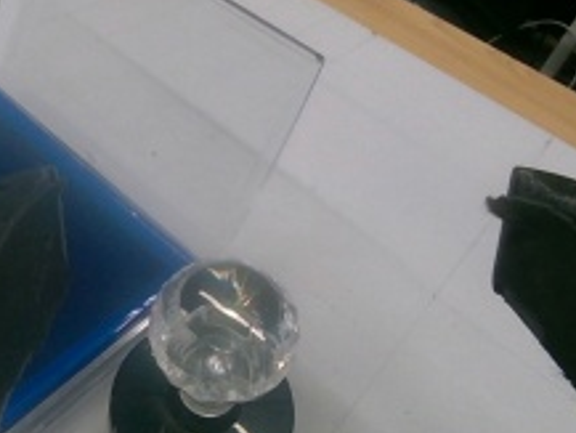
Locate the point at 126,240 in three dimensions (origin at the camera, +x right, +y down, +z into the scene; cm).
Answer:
(-5.8, 0.9, 20.2)

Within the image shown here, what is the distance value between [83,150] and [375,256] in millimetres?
129

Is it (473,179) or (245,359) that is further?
(473,179)

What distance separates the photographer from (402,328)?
0.226 meters

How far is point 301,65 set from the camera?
174 millimetres

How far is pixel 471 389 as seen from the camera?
0.217 meters

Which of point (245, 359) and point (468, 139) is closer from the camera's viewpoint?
point (245, 359)

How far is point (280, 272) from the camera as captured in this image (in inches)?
9.00

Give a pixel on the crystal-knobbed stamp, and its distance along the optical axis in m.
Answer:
[211,394], 0.125 m

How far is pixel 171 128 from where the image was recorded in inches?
8.16

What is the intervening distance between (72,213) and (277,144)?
79 mm

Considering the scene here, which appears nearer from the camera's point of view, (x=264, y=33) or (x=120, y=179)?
(x=264, y=33)

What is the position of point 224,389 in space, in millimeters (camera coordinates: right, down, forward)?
(-14, 37, 125)

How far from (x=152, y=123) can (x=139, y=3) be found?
43 mm

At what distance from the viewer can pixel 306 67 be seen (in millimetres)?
174

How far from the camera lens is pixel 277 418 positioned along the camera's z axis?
0.542 feet

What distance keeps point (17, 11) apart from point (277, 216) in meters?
0.136

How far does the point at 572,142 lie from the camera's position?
36.2cm
